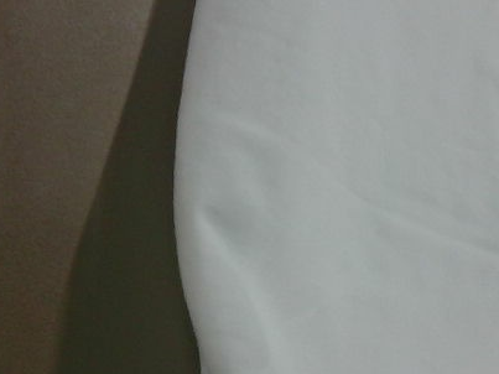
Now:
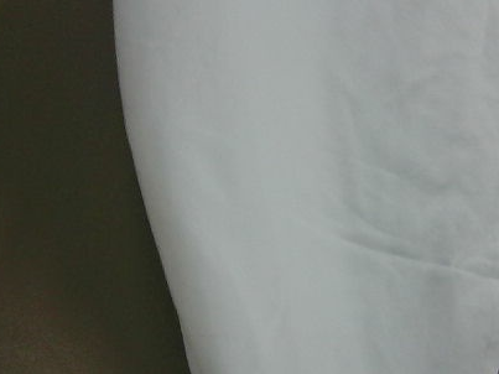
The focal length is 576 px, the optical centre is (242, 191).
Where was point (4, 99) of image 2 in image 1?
[153, 117]
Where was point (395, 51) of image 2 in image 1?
out of view
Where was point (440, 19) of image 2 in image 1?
out of view
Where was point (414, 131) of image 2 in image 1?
out of view
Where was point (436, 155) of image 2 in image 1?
out of view
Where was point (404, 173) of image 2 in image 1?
out of view
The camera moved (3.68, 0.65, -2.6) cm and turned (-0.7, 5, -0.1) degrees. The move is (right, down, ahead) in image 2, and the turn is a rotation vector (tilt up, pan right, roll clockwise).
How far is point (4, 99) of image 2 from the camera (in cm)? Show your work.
Match in image 1: (153, 117)
Lens distortion: small
Without the rotation = (153, 117) rotated by (0.7, -5, 0.1) degrees = (101, 108)
Parallax in x = 101 - 4 = 97 px
Pixels from centre = 101 - 242 = -141 px
Depth = (focal length * move right - pixels from centre * move ahead) / parallax = (576 * 3.68 - (-141) * (-2.6)) / 97 = (2119.68 - 366.6) / 97 = 1753.08 / 97 = 18.1 cm
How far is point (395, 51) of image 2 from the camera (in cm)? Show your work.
Match in image 1: out of view, so can't triangulate
Depth by eye ~ 30.5 cm
